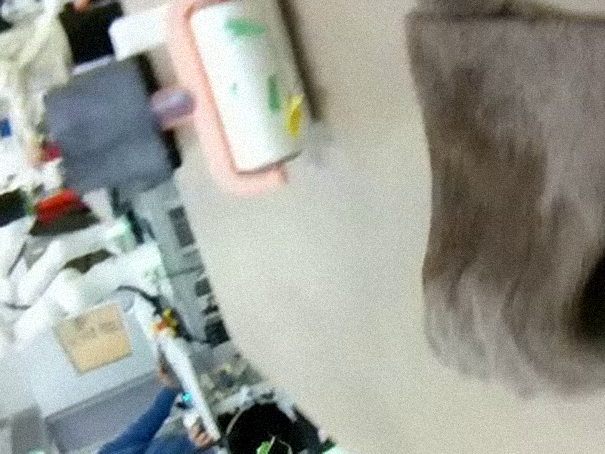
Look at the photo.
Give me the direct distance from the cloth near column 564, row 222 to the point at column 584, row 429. 5in
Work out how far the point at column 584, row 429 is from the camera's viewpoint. 10in
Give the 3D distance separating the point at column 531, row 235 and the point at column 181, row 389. 97in
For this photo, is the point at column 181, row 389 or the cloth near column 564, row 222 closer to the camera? The cloth near column 564, row 222
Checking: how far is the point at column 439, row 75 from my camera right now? 9in
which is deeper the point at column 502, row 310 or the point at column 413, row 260 The point at column 413, row 260
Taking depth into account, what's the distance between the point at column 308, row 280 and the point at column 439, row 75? 11in
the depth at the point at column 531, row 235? 8in
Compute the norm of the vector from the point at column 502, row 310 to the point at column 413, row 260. 6in
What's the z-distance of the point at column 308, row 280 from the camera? 20in
